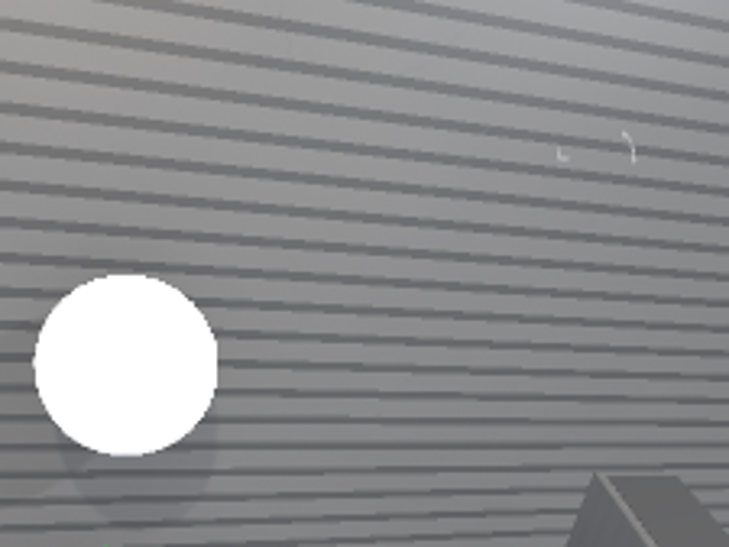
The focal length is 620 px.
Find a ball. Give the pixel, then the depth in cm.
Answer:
(124,364), 11.1 cm

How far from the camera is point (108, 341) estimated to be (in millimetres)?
111

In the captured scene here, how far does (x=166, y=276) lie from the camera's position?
149mm

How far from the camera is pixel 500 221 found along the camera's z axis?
0.185 meters

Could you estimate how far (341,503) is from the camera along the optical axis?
7.15 inches

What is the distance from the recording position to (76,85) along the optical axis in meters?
0.135

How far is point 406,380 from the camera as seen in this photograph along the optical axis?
183 mm

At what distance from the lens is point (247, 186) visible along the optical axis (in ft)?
0.507

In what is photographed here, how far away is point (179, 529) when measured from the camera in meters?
0.162
